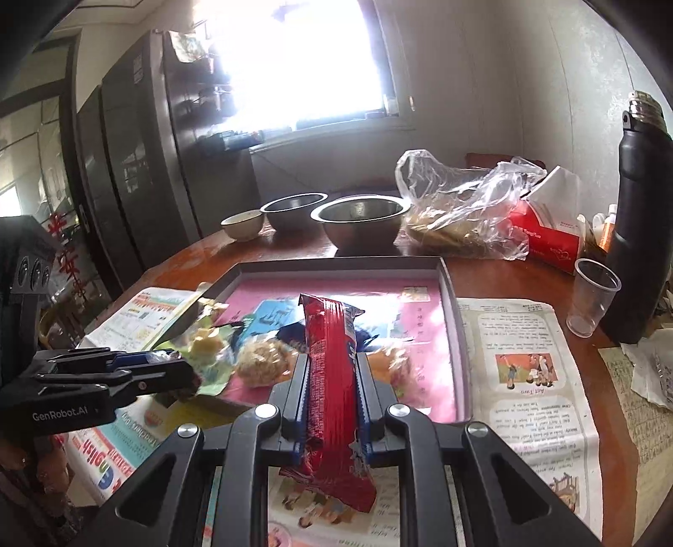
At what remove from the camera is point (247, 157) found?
4.078ft

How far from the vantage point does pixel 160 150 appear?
0.72 m

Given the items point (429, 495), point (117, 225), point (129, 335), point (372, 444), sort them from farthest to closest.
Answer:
1. point (117, 225)
2. point (129, 335)
3. point (372, 444)
4. point (429, 495)

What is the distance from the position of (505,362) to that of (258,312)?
0.931 feet

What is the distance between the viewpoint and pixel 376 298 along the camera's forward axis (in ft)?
0.99

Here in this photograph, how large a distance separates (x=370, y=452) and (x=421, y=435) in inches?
0.63

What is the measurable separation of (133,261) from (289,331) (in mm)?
1436

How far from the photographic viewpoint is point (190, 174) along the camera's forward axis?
2.888 ft

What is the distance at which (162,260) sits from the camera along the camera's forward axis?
104.3cm

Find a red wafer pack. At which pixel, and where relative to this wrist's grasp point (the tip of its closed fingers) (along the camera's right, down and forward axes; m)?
(332, 379), offset (-0.002, -0.003, -0.032)

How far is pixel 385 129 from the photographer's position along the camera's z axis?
1099 millimetres

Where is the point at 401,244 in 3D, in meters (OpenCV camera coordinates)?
(0.121, -0.090, 0.447)

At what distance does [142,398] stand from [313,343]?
0.815 feet

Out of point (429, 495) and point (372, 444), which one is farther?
point (372, 444)

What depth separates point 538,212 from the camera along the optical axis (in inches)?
12.22

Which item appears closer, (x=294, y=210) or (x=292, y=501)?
(x=292, y=501)

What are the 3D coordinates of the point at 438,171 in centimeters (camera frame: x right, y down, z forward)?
(16.8, -19.8, 35.9)

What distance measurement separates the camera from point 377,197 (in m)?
0.49
